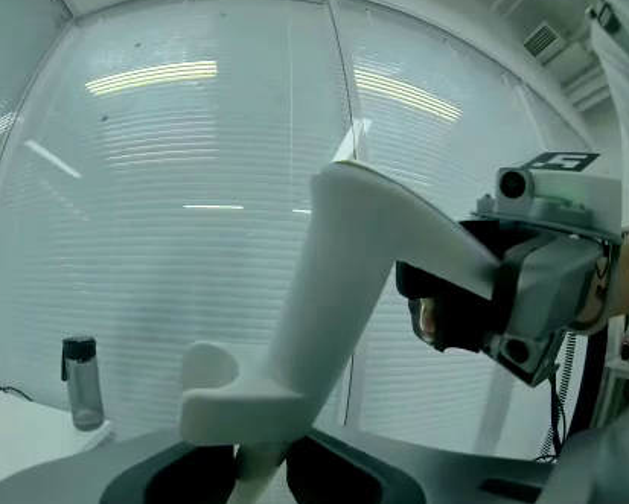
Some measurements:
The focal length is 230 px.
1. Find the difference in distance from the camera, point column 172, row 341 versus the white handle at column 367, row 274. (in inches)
13.1 inches
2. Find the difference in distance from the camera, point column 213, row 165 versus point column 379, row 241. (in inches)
16.9 inches
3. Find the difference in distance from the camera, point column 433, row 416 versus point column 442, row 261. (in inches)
17.5 inches
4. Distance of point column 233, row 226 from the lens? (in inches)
19.2 inches
